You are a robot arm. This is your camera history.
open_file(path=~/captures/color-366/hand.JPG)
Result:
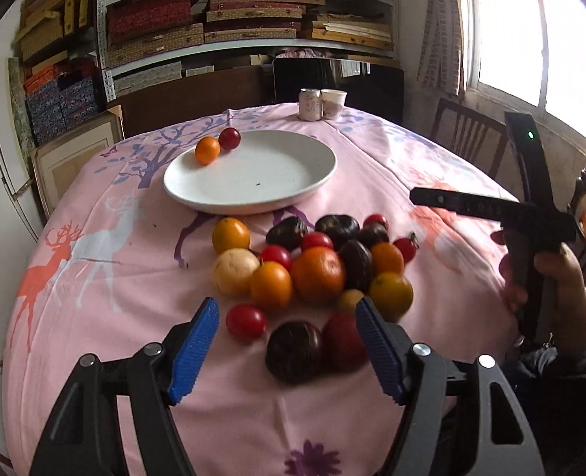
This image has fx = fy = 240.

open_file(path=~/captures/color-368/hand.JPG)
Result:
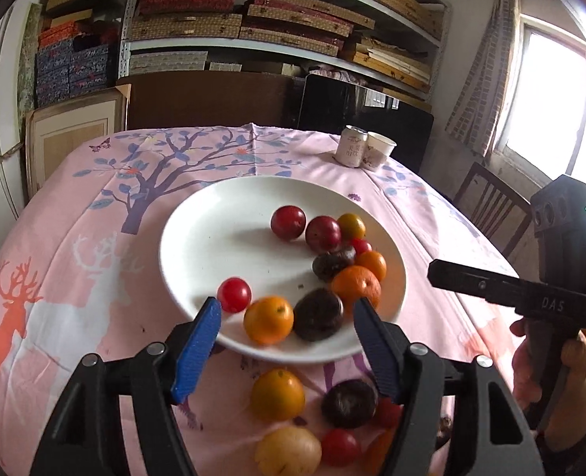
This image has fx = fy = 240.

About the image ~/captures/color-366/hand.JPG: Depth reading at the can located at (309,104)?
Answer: 592 mm
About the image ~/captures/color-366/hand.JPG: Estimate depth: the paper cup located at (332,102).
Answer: 594 mm
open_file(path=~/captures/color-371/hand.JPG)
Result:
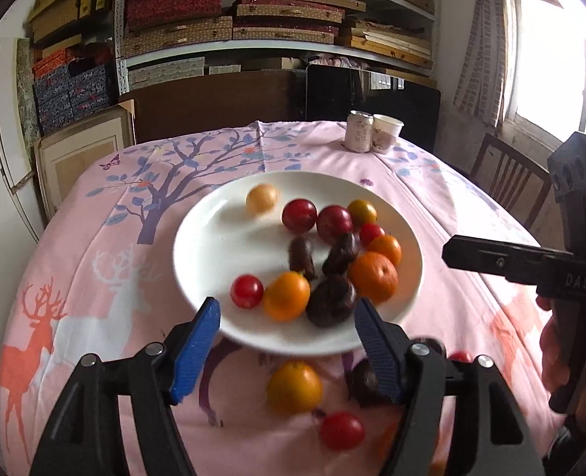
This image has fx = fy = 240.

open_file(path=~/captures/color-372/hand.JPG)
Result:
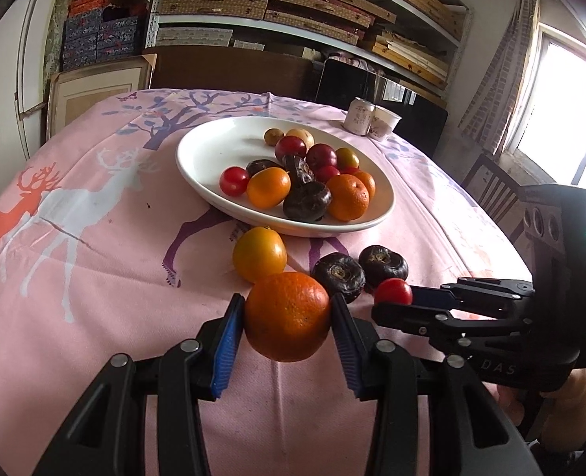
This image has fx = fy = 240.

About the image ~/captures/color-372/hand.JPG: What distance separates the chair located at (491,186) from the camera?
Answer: 741 mm
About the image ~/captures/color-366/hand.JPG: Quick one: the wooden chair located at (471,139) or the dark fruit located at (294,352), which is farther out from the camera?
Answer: the wooden chair
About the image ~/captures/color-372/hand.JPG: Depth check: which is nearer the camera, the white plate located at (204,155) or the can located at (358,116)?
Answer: the white plate
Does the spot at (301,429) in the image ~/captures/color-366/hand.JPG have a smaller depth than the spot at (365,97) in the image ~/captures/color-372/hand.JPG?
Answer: yes
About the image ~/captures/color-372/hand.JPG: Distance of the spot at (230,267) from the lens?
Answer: 175 mm
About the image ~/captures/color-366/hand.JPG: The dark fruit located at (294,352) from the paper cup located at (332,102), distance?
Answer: 650 mm
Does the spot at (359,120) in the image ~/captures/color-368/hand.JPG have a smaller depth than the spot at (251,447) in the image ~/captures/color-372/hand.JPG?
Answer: no
